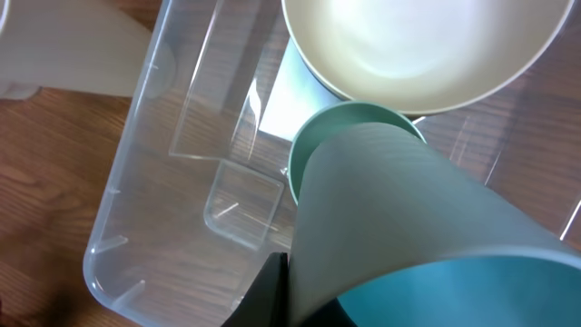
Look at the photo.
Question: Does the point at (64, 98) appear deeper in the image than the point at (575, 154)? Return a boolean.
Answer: True

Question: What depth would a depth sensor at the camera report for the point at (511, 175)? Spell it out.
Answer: Twenty-six centimetres.

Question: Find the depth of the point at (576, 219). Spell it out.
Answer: Twenty-five centimetres.

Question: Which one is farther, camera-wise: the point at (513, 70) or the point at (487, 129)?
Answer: The point at (487, 129).

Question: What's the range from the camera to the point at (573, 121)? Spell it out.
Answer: Twenty-five centimetres.

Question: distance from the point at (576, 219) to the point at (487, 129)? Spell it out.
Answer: Ten centimetres.

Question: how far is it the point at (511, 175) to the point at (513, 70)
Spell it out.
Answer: Thirteen centimetres.

